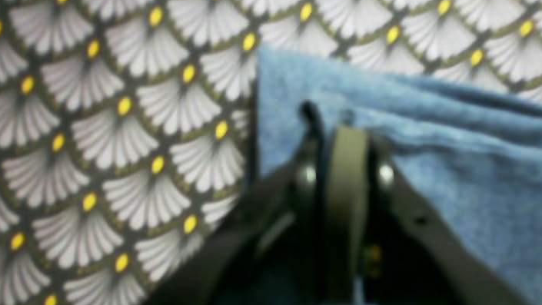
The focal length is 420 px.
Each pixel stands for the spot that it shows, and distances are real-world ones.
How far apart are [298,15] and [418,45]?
0.175 feet

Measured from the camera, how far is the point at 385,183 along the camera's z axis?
0.319ft

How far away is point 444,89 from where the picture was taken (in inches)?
6.52

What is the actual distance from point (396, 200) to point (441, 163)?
0.074m

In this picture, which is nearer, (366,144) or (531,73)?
(366,144)

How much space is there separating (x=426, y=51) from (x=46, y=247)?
0.171 meters

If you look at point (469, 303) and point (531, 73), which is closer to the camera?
point (469, 303)

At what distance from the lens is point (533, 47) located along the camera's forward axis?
175 mm

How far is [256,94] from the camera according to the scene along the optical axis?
0.177 m

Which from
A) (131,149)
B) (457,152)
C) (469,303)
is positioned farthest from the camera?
(131,149)

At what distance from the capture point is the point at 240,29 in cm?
18.4

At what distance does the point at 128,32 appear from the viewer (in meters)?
0.185

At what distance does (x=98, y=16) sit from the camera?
0.614 ft

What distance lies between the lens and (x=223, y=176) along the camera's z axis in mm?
171

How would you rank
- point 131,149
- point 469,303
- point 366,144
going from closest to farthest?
point 469,303 → point 366,144 → point 131,149

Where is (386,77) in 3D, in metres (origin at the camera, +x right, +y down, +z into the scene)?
(0.048, -0.030, 0.168)

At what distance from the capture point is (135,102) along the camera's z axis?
17.9 centimetres

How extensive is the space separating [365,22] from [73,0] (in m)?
0.121

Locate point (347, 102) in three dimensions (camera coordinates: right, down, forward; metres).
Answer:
(0.030, -0.019, 0.162)

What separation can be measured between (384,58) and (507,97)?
0.175 ft

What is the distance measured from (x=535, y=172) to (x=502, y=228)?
25mm

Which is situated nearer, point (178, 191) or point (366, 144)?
point (366, 144)

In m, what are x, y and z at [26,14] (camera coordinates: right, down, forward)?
(-0.097, -0.055, 0.189)
